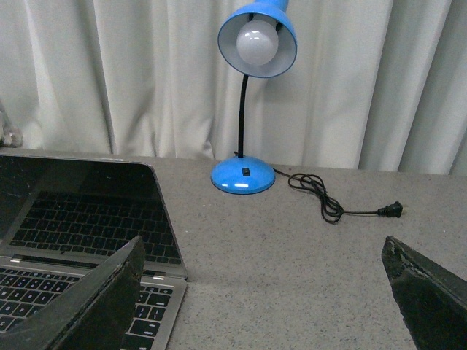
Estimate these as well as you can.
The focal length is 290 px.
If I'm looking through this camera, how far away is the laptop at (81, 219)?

Roughly 337 millimeters.

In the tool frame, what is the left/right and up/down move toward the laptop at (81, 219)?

To line the gripper up with the laptop at (81, 219) in its own frame, it should move 186 millimeters to the left and 141 millimeters down.

